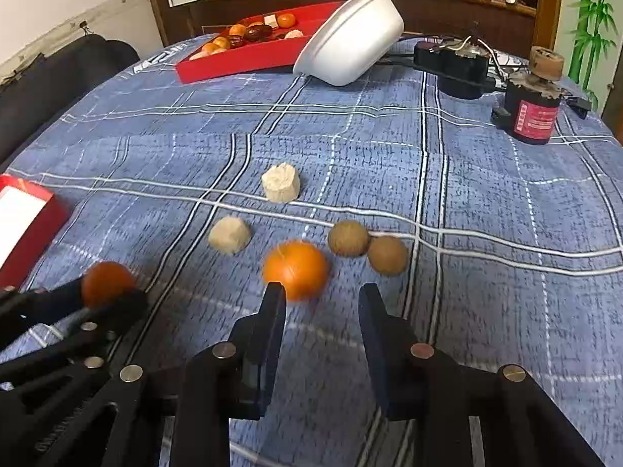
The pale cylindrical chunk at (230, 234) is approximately 2.4 cm in width.
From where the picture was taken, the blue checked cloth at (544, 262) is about 15.4 cm away.
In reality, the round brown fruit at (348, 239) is 2.3 cm wide.
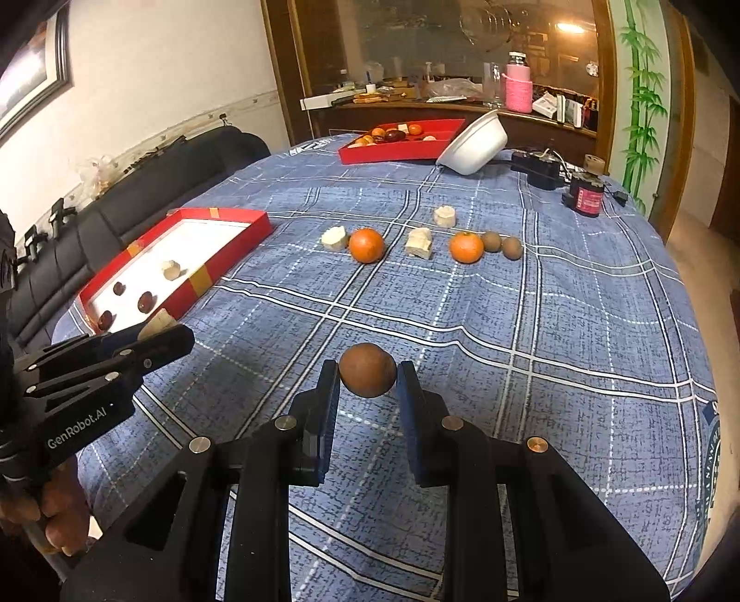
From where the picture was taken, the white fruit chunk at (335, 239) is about 29.3 cm away.
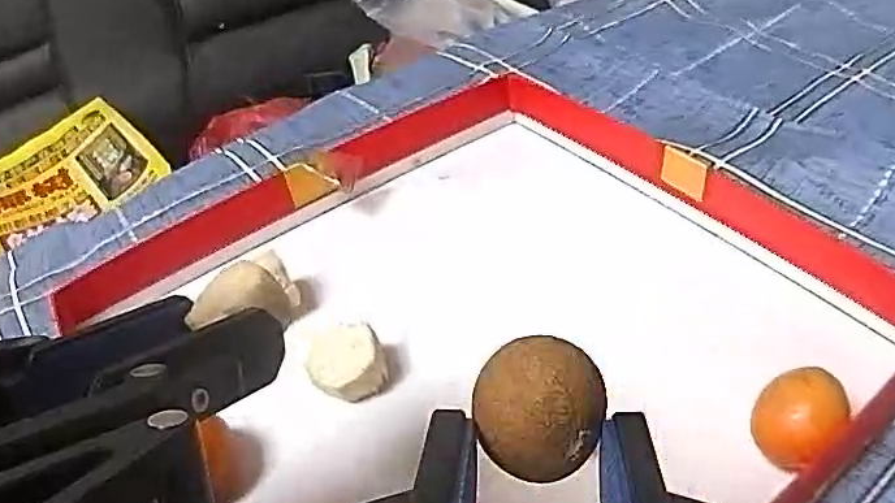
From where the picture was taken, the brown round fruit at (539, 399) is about 11.5 cm away.
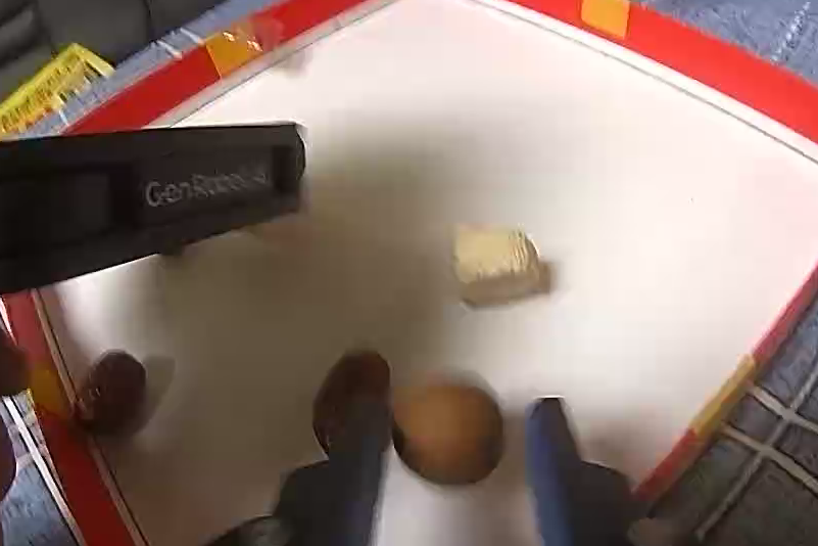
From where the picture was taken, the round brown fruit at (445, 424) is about 10.5 cm away.
